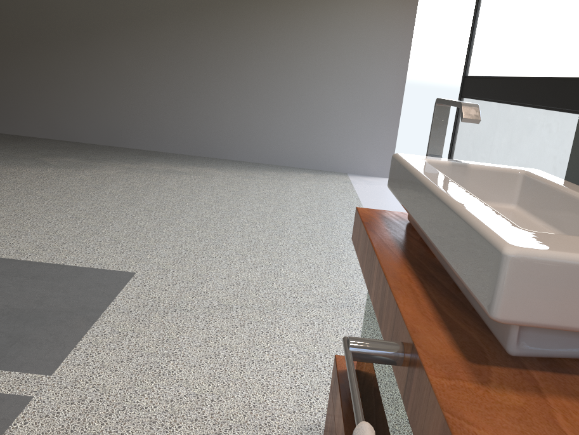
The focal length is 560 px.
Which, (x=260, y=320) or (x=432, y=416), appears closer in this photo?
(x=432, y=416)

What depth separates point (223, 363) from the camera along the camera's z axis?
198 cm

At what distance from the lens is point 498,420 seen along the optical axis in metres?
0.54

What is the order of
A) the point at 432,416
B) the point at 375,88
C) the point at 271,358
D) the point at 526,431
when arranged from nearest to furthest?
the point at 526,431 < the point at 432,416 < the point at 271,358 < the point at 375,88

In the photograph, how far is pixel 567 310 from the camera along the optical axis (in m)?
0.60

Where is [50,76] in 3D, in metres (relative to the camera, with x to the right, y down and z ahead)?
(-2.58, -1.52, 6.06)

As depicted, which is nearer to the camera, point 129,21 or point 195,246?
point 195,246

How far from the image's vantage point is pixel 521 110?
3.68 meters

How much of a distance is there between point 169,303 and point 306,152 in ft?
13.2

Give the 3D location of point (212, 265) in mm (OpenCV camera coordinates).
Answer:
(-401, 246, 2923)

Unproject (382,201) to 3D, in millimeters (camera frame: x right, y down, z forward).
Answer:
(821, -141, 4978)

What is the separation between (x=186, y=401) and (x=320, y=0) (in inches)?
197

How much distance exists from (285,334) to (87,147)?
4483mm

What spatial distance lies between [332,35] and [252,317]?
169 inches

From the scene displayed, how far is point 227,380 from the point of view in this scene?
1.87 m

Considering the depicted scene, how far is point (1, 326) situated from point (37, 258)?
724mm

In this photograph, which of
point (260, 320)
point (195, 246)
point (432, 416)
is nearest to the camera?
point (432, 416)

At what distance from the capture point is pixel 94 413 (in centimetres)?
163

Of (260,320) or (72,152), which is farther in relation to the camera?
(72,152)

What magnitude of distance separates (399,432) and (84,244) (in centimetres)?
247

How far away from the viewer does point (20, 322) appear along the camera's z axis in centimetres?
210

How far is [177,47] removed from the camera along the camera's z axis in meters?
5.96

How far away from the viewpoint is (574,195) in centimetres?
102
